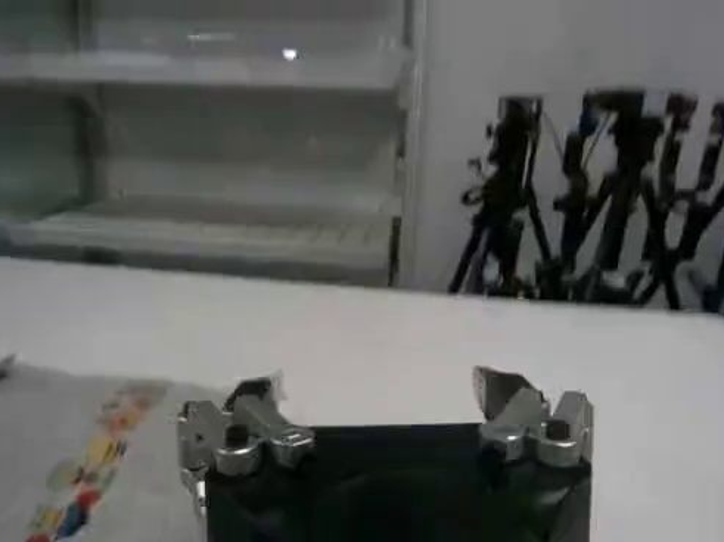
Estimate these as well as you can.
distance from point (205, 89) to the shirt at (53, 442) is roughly 120.2 centimetres
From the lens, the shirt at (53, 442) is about 34.9 centimetres away.
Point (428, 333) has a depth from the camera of 54.6 centimetres.
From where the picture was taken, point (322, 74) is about 94.8 centimetres away.
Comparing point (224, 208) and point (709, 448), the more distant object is point (224, 208).
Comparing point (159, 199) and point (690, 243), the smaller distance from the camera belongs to point (690, 243).
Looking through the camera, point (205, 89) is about 135.6 centimetres away.
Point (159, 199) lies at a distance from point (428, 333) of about 116.1 centimetres.
